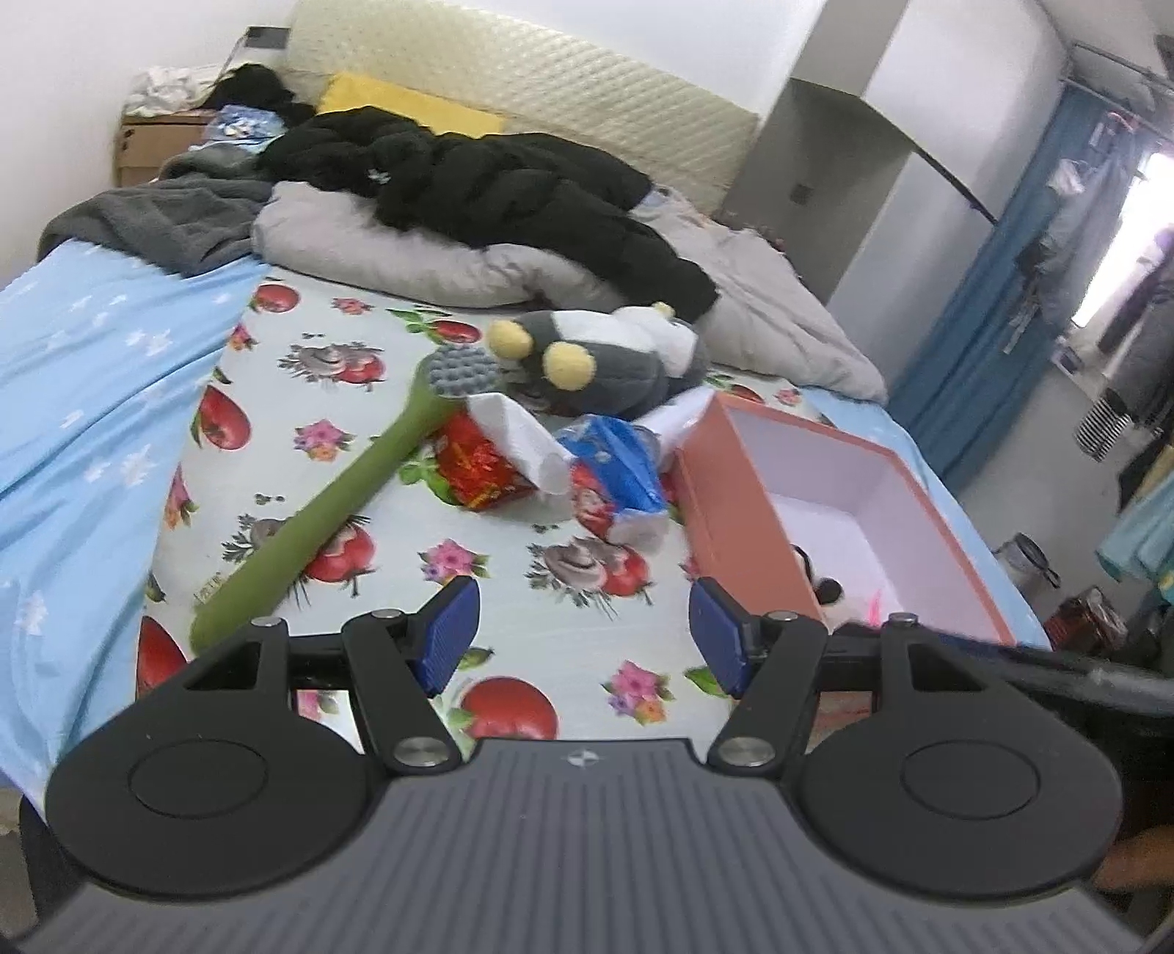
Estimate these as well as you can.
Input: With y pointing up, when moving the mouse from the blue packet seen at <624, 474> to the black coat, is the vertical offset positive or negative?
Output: positive
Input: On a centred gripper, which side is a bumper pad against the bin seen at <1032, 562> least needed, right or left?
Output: left
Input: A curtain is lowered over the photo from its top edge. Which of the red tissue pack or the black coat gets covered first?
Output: the black coat
